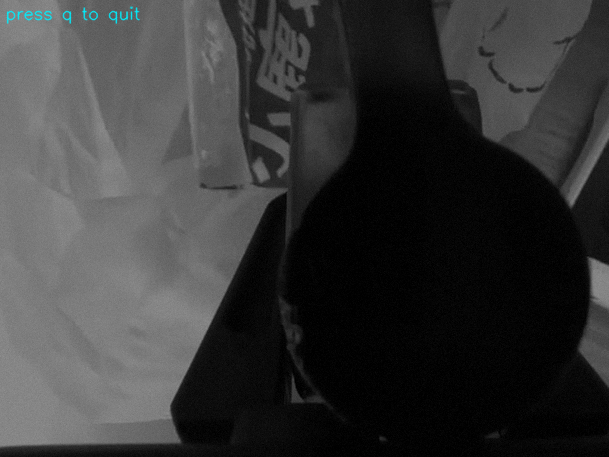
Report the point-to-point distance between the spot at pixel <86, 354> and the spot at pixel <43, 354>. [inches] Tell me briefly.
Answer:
Looks like 0.7 inches.
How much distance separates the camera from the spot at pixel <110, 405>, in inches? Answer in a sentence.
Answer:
It's about 7.4 inches away.
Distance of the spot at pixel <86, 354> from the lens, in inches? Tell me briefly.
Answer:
7.6 inches from the camera.
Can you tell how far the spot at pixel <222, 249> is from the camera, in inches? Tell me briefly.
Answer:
About 9.2 inches from the camera.
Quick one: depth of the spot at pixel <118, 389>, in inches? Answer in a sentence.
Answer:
It's about 7.6 inches away.
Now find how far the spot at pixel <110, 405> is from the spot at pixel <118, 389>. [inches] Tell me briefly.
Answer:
roughly 0.3 inches
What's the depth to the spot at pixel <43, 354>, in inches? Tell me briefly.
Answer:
Roughly 7.2 inches.
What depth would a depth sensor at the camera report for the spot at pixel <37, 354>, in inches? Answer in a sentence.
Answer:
That's 7.2 inches.
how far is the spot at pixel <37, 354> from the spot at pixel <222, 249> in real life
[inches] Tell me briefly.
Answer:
Approximately 3.8 inches.
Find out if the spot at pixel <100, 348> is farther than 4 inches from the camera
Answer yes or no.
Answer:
yes
